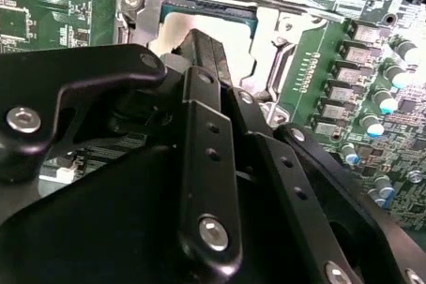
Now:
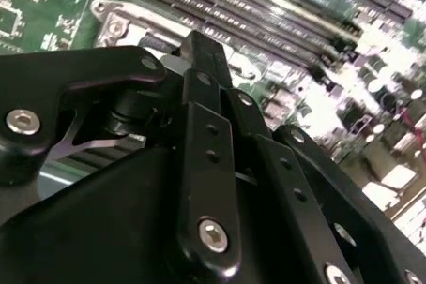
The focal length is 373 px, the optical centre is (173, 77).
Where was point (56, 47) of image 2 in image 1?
[75, 40]
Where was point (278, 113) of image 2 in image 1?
[365, 60]
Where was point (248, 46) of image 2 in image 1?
out of view
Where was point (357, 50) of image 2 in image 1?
out of view
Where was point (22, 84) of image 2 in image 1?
on the gripper
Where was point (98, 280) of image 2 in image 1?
on the gripper
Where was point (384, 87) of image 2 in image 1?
out of view
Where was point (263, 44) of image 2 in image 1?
out of view
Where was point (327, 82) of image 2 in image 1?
out of view
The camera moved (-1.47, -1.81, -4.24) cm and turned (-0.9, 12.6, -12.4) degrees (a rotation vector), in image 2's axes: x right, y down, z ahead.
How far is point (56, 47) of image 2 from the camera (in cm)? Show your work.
Same point in image 1: (75, 40)
Lens distortion: small
With the camera's turn undone = (75, 40) rotated by (0.9, -12.6, 12.4) degrees = (-7, -1)
Parallax in x = -7 − 56 = -63 px
Pixels from centre = -7 − 173 = -180 px
Depth = (focal length × move right − pixels from centre × move ahead) ÷ parallax = (373 × (-1.47) − (-180) × (-4.24)) ÷ (-63) = (-548.31 − 763.2) ÷ (-63) = -1311.51 ÷ (-63) = 20.8 cm
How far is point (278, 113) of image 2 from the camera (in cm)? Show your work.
Same point in image 1: (365, 60)
Lens distortion: small
With the camera's turn undone = (365, 60) rotated by (0.9, -12.6, 12.4) degrees = (271, 86)
Parallax in y = 86 − 113 = -27 px
Pixels from centre = 86 − 77 = 9 px
Depth = (focal length × move down − pixels from centre × move ahead) ÷ parallax = (373 × (-1.81) − 9 × (-4.24)) ÷ (-27) = (-675.13 − (-38.16)) ÷ (-27) = -636.97 ÷ (-27) = 23.6 cm
